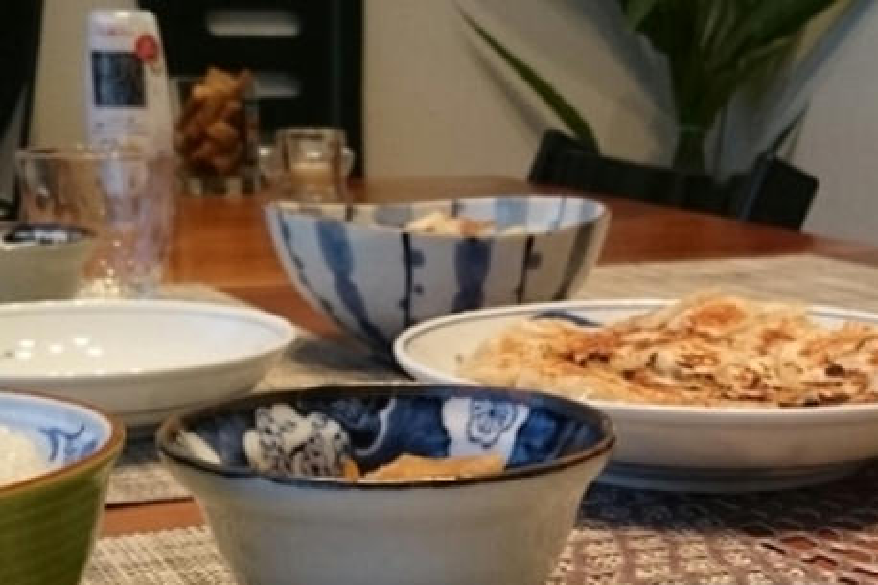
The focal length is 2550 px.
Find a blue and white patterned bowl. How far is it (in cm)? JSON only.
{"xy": [384, 526], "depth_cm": 75.4}
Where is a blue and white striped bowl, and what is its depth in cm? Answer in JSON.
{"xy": [434, 265], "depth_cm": 111.1}
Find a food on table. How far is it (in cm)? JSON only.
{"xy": [717, 357], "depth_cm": 97.2}
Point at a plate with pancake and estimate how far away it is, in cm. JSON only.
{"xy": [721, 384], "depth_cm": 95.1}
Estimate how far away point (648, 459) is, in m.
0.918
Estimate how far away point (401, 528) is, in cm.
75.6
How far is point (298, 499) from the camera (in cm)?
74.9
